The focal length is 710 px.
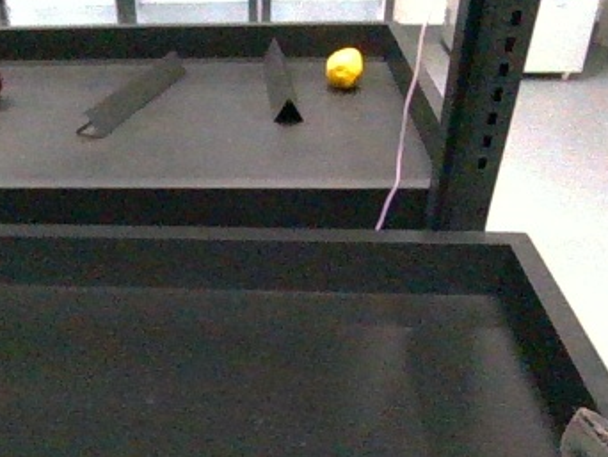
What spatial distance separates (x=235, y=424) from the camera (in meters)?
0.641

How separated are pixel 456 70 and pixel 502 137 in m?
0.085

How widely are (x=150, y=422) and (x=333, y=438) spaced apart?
0.168m

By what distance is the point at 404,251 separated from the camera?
807mm

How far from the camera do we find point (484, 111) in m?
0.755

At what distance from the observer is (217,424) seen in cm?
63.9

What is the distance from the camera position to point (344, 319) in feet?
2.575

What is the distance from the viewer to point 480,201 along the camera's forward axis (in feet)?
2.692

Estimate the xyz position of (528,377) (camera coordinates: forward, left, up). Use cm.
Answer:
(72.1, -22.0, -14.8)

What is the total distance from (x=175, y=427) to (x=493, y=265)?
1.320 ft

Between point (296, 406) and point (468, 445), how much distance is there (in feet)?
0.516

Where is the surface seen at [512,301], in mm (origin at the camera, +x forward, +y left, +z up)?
(785, -221, -79)

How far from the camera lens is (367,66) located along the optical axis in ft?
4.999

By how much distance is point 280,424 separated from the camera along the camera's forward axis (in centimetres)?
64.5

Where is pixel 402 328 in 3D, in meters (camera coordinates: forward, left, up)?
(0.779, -0.105, -0.108)

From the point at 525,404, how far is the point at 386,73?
3.051 ft

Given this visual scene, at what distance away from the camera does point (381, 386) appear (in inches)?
27.44
